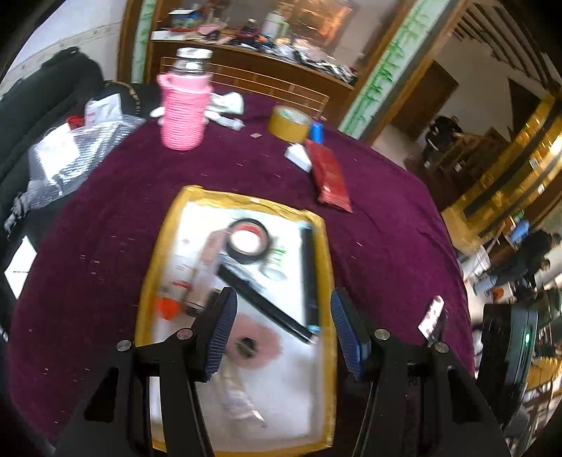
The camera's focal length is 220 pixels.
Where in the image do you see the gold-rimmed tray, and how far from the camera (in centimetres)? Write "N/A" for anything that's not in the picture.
(165, 246), 19.7 centimeters
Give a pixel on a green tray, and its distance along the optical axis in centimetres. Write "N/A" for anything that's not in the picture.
N/A
